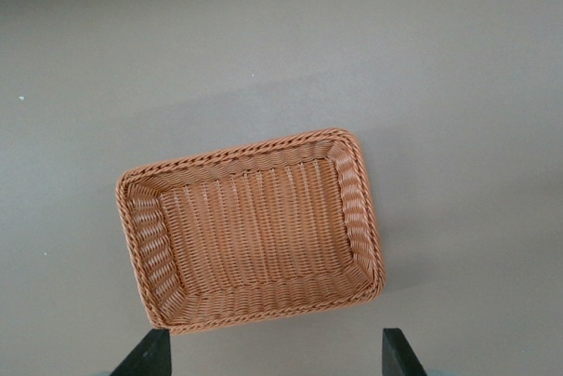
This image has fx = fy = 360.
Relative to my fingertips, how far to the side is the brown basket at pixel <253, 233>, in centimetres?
Left 6.2 centimetres.

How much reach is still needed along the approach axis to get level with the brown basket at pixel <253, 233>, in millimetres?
Approximately 384 millimetres.

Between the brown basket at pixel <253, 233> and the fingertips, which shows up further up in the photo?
The brown basket at pixel <253, 233>.

